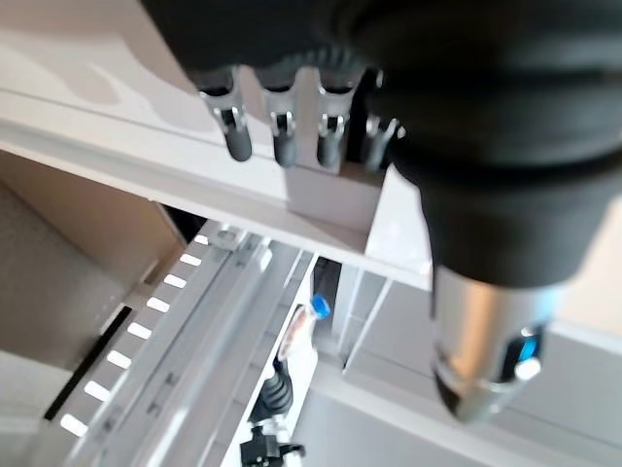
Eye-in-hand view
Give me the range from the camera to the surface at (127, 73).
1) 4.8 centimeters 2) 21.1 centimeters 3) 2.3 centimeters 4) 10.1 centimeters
2
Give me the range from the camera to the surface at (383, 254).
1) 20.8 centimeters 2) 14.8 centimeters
1
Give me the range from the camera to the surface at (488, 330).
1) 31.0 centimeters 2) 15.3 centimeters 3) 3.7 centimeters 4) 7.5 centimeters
4
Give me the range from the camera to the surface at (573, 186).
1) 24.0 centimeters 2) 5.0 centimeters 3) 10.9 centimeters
2
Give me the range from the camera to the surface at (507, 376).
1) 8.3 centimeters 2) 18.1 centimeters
1
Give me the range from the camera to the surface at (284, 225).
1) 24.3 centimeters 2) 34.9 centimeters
1
